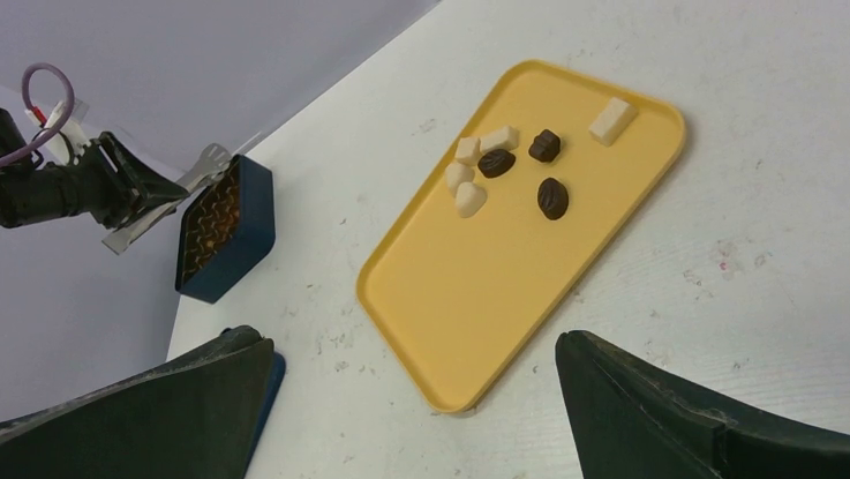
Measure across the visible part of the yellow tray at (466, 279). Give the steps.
True size ≈ 30.9 cm
Opposite edges: (396, 354), (615, 85)
Size in pixels = √((615 − 396)² + (354 − 85)²) = 347 px
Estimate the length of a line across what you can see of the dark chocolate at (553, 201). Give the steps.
True size ≈ 3.5 cm
Opposite edges: (553, 178), (553, 219)
Size in pixels = 219 − 178 = 41 px
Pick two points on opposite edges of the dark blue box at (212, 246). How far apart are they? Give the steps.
True size ≈ 22.5 cm
Opposite edges: (175, 287), (272, 182)
Size in pixels = √((272 − 175)² + (287 − 182)²) = 143 px
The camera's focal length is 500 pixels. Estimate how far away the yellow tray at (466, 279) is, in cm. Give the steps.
Distance from the camera = focal length × true size ÷ size in pixels = 500 × 30.9 ÷ 347 = 44.5 cm
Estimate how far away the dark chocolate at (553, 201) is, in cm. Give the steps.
Distance from the camera = focal length × true size ÷ size in pixels = 500 × 3.5 ÷ 41 = 42.7 cm
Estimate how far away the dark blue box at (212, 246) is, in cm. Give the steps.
Distance from the camera = focal length × true size ÷ size in pixels = 500 × 22.5 ÷ 143 = 78.7 cm
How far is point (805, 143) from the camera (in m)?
0.315
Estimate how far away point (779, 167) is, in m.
0.321
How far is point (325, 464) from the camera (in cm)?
50.7
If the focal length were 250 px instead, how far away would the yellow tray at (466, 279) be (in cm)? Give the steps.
Distance from the camera = focal length × true size ÷ size in pixels = 250 × 30.9 ÷ 347 = 22.3 cm
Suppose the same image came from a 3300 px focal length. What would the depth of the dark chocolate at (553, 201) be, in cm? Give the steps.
Distance from the camera = focal length × true size ÷ size in pixels = 3300 × 3.5 ÷ 41 = 281.7 cm
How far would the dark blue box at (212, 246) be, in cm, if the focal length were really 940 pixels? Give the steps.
Distance from the camera = focal length × true size ÷ size in pixels = 940 × 22.5 ÷ 143 = 147.9 cm
